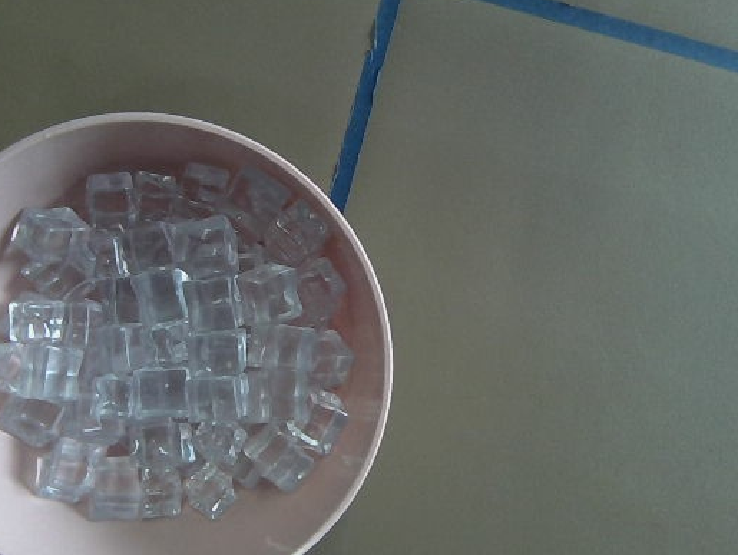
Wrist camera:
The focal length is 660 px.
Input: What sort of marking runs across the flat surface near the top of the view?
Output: Strips of blue tape mark out lines on the surface.
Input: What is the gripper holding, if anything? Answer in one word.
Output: Nothing
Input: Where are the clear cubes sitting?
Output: The clear cubes are piled inside the pale pink bowl.
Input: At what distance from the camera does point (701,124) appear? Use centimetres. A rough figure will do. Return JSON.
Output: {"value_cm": 36}
